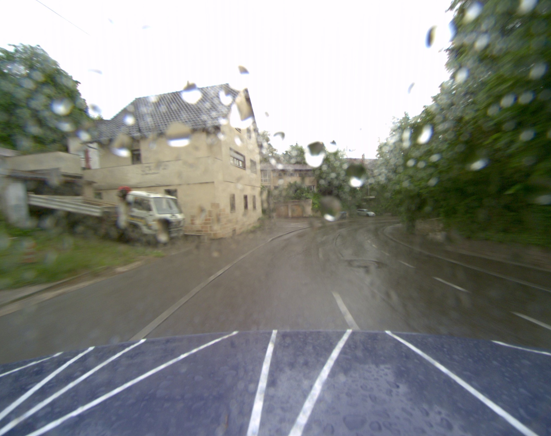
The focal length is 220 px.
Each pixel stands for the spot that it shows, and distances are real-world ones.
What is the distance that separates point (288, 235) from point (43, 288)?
13.4m

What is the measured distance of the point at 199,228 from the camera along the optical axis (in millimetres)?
12778

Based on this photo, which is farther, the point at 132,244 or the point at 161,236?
the point at 161,236

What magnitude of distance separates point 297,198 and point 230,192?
2569cm

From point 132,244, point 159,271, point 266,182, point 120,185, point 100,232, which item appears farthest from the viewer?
point 266,182

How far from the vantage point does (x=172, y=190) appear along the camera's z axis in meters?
13.0

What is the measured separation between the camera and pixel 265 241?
1291cm

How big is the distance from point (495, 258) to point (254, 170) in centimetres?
1704

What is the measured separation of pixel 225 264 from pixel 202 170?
688cm

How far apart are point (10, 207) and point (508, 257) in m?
18.5

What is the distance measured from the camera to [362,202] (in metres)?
45.0

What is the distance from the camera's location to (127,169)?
13.4 m

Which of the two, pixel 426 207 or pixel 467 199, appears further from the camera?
pixel 426 207

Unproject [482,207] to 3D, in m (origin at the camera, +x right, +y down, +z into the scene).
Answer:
(7.05, -0.36, 7.46)

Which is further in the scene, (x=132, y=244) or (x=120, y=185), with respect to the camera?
(x=120, y=185)

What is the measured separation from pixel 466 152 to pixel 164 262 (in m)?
11.9

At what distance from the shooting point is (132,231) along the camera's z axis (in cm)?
910

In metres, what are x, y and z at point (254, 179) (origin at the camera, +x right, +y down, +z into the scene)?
(-1.87, -3.42, 19.51)

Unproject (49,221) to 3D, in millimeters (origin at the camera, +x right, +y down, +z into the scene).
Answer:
(-10194, 178, 9957)

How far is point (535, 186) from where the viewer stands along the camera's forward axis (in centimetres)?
480

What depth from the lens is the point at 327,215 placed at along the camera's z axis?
133 ft

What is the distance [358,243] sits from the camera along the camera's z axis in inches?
493

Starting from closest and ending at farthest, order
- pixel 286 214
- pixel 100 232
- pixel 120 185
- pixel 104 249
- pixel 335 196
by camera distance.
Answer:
1. pixel 104 249
2. pixel 100 232
3. pixel 120 185
4. pixel 286 214
5. pixel 335 196
